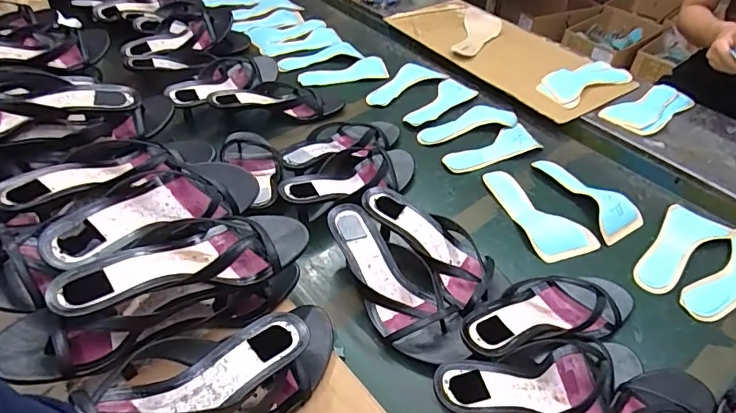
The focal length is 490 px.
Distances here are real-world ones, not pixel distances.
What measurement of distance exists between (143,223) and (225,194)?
97 mm

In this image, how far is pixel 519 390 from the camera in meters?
0.50

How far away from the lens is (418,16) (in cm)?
120.6

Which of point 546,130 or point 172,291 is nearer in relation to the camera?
point 172,291

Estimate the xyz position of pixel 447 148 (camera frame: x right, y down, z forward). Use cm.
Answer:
(13.8, -10.0, 84.6)

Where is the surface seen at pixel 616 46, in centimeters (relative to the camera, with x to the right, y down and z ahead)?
(128.9, -83.2, 252.1)

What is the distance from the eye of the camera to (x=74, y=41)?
861 mm

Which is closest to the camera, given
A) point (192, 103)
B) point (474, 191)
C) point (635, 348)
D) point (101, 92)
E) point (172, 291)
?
point (172, 291)

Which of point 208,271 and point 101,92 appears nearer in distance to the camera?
point 208,271

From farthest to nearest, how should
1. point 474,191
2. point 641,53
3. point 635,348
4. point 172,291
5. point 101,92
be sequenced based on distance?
point 641,53
point 474,191
point 101,92
point 635,348
point 172,291

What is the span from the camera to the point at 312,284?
2.082 feet

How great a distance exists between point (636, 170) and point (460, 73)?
40.0 centimetres

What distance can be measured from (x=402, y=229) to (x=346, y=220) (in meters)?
0.07

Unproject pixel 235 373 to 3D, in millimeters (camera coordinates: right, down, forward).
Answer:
(-120, 151, 442)

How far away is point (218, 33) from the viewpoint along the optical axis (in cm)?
106.3

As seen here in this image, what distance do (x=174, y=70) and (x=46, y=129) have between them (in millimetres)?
362

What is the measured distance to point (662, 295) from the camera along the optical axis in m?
0.63

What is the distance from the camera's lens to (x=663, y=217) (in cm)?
73.6

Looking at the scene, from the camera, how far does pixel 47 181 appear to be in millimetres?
562

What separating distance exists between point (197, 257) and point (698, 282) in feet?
2.07

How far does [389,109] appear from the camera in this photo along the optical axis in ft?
3.07

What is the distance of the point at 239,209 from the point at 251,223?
79 millimetres

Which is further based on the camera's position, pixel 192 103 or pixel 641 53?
pixel 641 53
